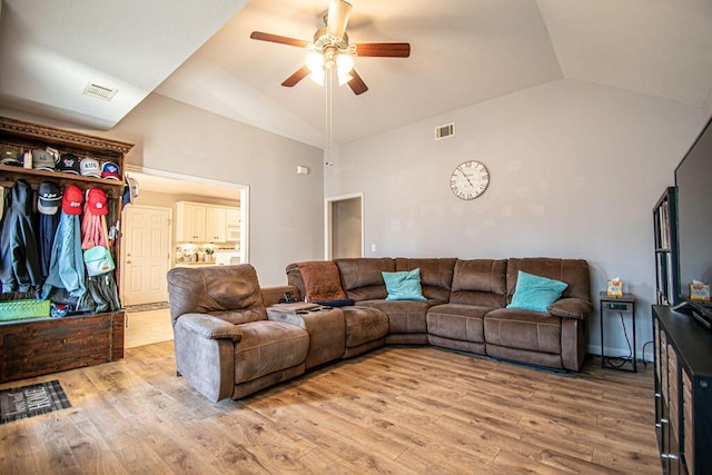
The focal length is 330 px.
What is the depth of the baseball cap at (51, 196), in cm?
316.0
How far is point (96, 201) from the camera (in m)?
3.416
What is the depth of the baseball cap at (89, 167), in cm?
341.6
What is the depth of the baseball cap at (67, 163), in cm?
334.0
